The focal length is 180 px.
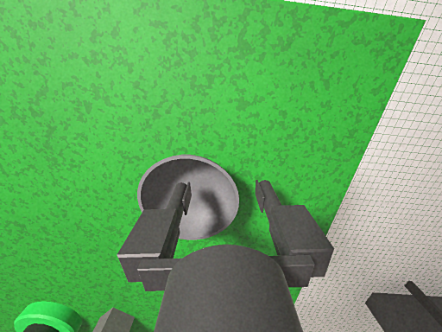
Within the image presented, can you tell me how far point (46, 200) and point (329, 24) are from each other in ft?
1.07

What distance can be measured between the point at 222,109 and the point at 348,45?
11.2cm

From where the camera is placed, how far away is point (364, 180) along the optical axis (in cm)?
120.0

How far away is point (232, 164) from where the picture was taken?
0.602ft

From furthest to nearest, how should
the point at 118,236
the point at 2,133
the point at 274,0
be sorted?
the point at 118,236
the point at 2,133
the point at 274,0

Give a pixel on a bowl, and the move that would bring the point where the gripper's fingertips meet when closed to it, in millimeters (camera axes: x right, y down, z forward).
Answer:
(206, 190), offset (-18, 7, 28)

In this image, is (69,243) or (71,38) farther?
(69,243)

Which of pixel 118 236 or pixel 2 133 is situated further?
pixel 118 236

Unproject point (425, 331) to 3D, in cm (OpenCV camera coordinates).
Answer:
(168.7, 136.6, 145.2)

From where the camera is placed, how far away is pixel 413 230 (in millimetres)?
1388

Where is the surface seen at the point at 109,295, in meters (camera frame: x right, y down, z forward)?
(-0.174, 0.201, 0.274)

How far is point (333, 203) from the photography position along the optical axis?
205 millimetres

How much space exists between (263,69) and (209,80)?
0.05 meters

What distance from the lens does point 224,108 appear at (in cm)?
16.1

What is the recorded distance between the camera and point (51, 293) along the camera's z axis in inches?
10.67

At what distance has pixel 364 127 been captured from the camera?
0.552 ft

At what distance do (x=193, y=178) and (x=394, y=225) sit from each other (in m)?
1.88

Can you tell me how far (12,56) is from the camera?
14.3 cm
